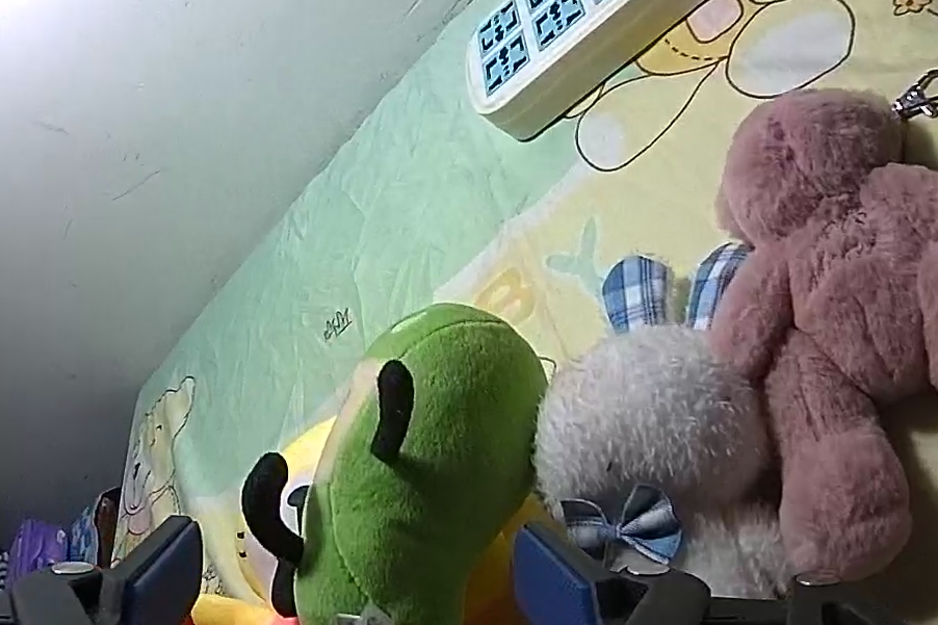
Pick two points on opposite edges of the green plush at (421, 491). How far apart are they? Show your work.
Real size ≈ 11.3 cm
Edges: (299, 621), (542, 364)
Size in pixels = √((542 - 299)² + (621 - 364)²) = 354 px
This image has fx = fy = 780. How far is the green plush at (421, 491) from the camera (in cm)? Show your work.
Distance from the camera = focal length × real size / size in pixels = 780 × 11.3 / 354 = 24.9 cm
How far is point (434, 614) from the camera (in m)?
0.225
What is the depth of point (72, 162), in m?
0.650
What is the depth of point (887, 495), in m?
0.162
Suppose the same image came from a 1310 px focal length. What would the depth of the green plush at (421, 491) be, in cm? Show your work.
Distance from the camera = focal length × real size / size in pixels = 1310 × 11.3 / 354 = 41.8 cm
